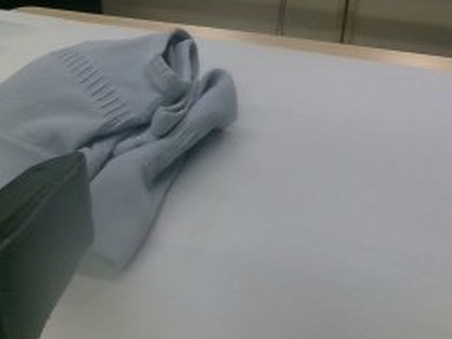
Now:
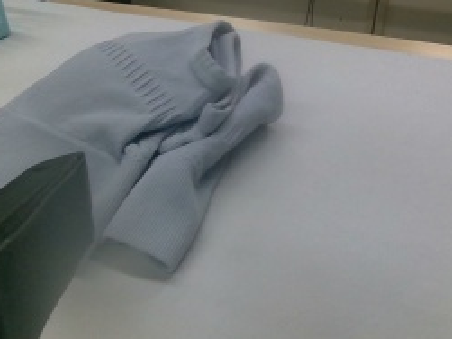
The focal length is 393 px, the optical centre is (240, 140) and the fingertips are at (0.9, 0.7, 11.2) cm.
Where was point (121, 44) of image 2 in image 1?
[77, 51]
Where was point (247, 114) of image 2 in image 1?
[200, 117]
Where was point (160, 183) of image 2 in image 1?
[112, 185]
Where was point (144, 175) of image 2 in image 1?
[96, 177]
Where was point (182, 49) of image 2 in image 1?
[138, 55]
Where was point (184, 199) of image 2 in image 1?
[136, 199]
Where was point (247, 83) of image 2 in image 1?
[202, 88]
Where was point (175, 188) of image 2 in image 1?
[127, 189]
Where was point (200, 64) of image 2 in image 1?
[154, 69]
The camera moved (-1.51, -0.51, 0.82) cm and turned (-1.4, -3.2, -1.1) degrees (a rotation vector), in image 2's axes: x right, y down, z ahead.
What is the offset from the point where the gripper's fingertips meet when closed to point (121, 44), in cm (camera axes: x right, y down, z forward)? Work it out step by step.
In image 1: (77, 51)
Lens distortion: small
Corrected for the turn = (77, 51) rotated by (1.4, 3.2, 1.1) degrees = (103, 40)
Parallax in x = 103 - 121 = -18 px
Pixels from centre = 103 - 240 = -137 px
Depth = (focal length * move right - pixels from centre * move ahead) / parallax = (393 * (-1.51) - (-137) * 0.82) / (-18) = (-593.43 - (-112.34)) / (-18) = -481.09 / (-18) = 26.7 cm
Right of the camera = (x - centre x) * depth / focal length = (121 - 240) * 26.7 / 393 = -8.1 cm
Down from the camera = (y - centre y) * depth / focal length = (44 - 140) * 26.7 / 393 = -6.5 cm
From the fingertips = (right, down, depth) - fingertips = (-8.1, -6.5, 26.7) - (0.9, 0.7, 11.2) = (-9.0, -7.2, 15.5) cm
Would the fingertips close on that exact spot? no
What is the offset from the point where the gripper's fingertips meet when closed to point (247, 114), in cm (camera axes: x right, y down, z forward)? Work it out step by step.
In image 1: (200, 117)
Lens distortion: small
Corrected for the turn = (200, 117) rotated by (1.4, 3.2, 1.1) degrees = (223, 107)
Parallax in x = 223 - 247 = -24 px
Pixels from centre = 223 - 240 = -17 px
Depth = (focal length * move right - pixels from centre * move ahead) / parallax = (393 * (-1.51) - (-17) * 0.82) / (-24) = (-593.43 - (-13.94)) / (-24) = -579.49 / (-24) = 24.1 cm
Right of the camera = (x - centre x) * depth / focal length = (247 - 240) * 24.1 / 393 = 0.4 cm
Down from the camera = (y - centre y) * depth / focal length = (114 - 140) * 24.1 / 393 = -1.6 cm
From the fingertips = (right, down, depth) - fingertips = (0.4, -1.6, 24.1) - (0.9, 0.7, 11.2) = (-0.5, -2.3, 12.9) cm
Would the fingertips close on that exact spot? no
